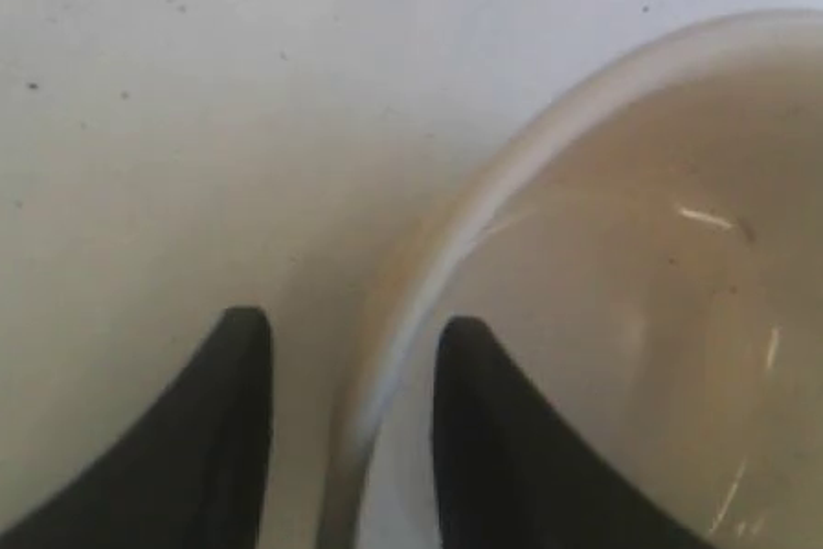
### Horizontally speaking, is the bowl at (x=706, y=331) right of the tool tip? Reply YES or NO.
YES.

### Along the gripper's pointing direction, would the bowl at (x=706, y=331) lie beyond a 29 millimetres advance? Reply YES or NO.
YES.

